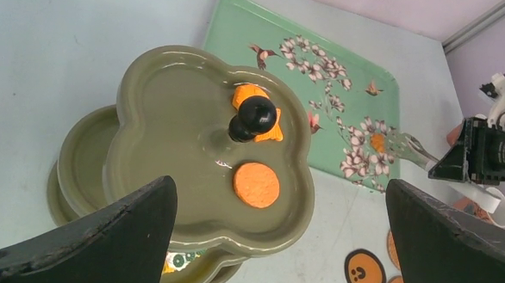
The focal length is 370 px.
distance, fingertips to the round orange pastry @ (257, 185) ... 18cm
